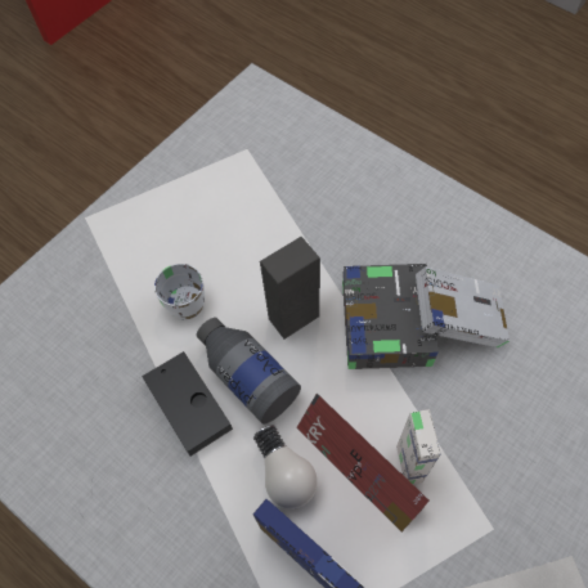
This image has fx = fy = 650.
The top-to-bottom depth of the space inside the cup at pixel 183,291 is 4 cm.
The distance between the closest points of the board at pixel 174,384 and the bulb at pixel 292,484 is 3 cm.
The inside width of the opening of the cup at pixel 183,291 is 5 cm.
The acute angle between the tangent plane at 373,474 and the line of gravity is 32 degrees.
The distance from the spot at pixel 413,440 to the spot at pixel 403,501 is 8 cm.
